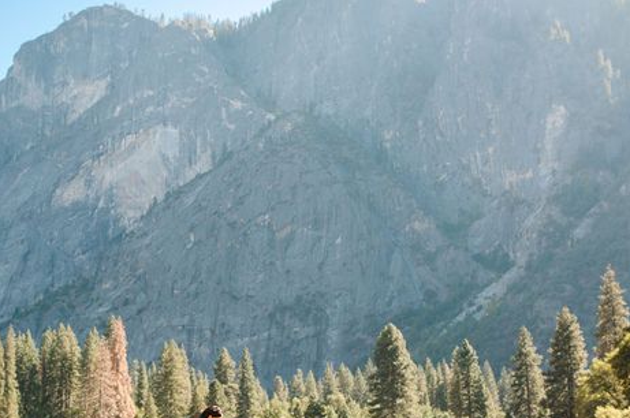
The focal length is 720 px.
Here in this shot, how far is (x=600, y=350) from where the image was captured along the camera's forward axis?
243ft

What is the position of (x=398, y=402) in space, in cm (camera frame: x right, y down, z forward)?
(768, 1799, 6721)

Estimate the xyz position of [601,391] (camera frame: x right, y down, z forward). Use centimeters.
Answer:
(2230, 1429, 5771)

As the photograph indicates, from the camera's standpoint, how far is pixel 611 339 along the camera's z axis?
70915 mm

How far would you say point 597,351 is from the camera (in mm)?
76197

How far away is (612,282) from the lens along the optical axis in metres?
75.4

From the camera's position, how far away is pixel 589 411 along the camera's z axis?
58.1m

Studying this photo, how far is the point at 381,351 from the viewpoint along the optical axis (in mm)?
67893

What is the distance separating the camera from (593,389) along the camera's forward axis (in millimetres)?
59577

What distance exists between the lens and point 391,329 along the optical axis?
6850 cm

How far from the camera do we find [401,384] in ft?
223

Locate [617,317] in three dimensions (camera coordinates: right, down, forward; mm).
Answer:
(29323, 10681, 72600)
